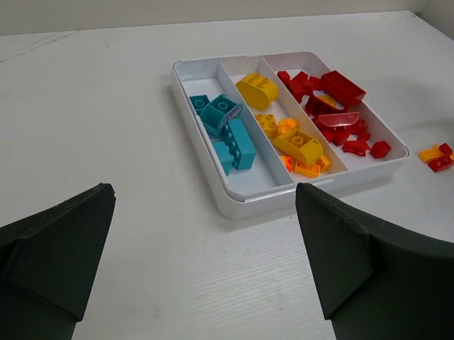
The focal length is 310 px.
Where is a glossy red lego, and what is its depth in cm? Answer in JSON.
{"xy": [380, 150], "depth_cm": 43.5}
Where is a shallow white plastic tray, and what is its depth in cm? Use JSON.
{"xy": [267, 179], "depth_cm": 39.3}
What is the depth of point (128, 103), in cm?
46.6
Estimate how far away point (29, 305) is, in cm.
8.5
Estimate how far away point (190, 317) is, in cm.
28.8
